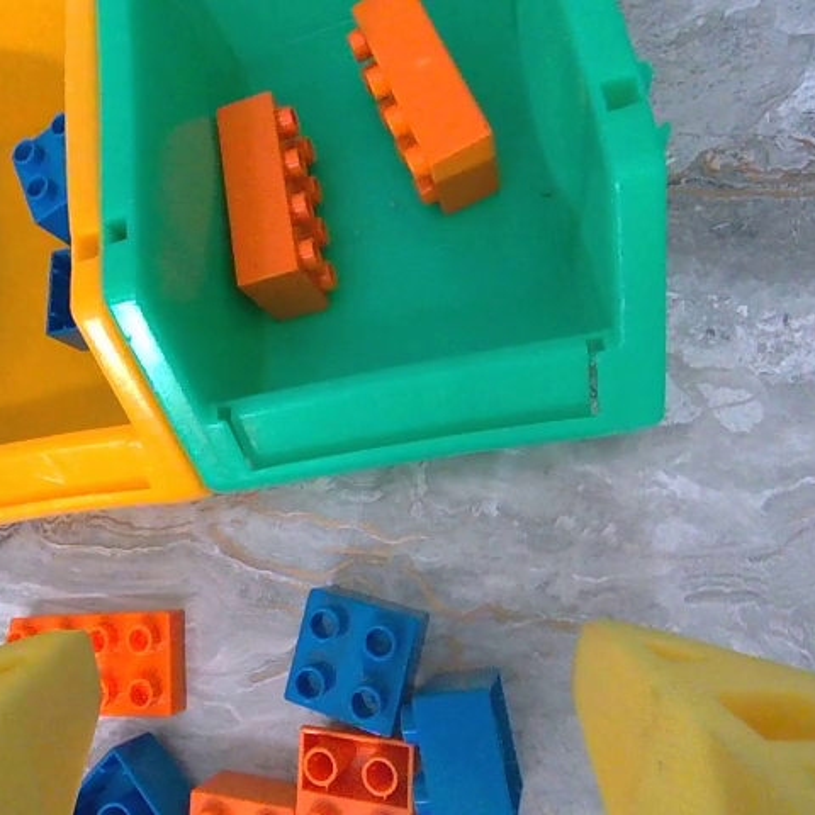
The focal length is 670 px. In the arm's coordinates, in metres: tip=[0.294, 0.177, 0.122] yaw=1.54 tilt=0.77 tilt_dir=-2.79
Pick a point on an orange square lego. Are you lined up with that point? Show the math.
Orange square lego: pixel (131, 652)
Spot straight below the gripper: (462, 618)
Offset right in the picture ≈ -0.100 m
Offset up in the picture ≈ -0.009 m
Picture right, in the arm's axes = (cos(yaw), sin(yaw)) = (cos(1.54), sin(1.54)) = (0.031, 1.000)
Picture up, in the arm's axes = (-sin(yaw), cos(yaw)) = (-1.000, 0.031)
Move = offset right × picture right + offset up × picture up = -0.100 × (0.031, 1.000) + (-0.009) × (-1.000, 0.031) = (0.006, -0.100) m
New position = tip + move = (0.294, 0.177) + (0.006, -0.100) = (0.300, 0.077) m
Distance to move = √(0.006² + (-0.100)²) = 0.100 m
Lined up (within 0.02 m)? 0.100 ≥ 0.02, so no
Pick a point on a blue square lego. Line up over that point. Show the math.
Blue square lego: pixel (357, 652)
Spot straight below the gripper: (462, 618)
Offset right in the picture ≈ -0.025 m
Offset up in the picture ≈ -0.008 m
Picture right, in the arm's axes = (cos(yaw), sin(yaw)) = (cos(1.54), sin(1.54)) = (0.031, 1.000)
Picture up, in the arm's axes = (-sin(yaw), cos(yaw)) = (-1.000, 0.031)
Move = offset right × picture right + offset up × picture up = -0.025 × (0.031, 1.000) + (-0.008) × (-1.000, 0.031) = (0.007, -0.025) m
New position = tip + move = (0.294, 0.177) + (0.007, -0.025) = (0.301, 0.152) m
Distance to move = √(0.007² + (-0.025)²) = 0.026 m
Already lined up (within 0.02 m)? 0.026 ≥ 0.02, so no
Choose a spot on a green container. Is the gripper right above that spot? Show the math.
Green container: pixel (427, 408)
Spot straight below the gripper: (462, 618)
Offset right in the picture ≈ 0.002 m
Offset up in the picture ≈ 0.052 m
Picture right, in the arm's axes = (cos(yaw), sin(yaw)) = (cos(1.54), sin(1.54)) = (0.031, 1.000)
Picture up, in the arm's axes = (-sin(yaw), cos(yaw)) = (-1.000, 0.031)
Move = offset right × picture right + offset up × picture up = 0.002 × (0.031, 1.000) + 0.052 × (-1.000, 0.031) = (-0.052, 0.004) m
New position = tip + move = (0.294, 0.177) + (-0.052, 0.004) = (0.242, 0.181) m
Distance to move = √((-0.052)² + 0.004²) = 0.052 m
Lined up (within 0.02 m)? 0.052 ≥ 0.02, so no
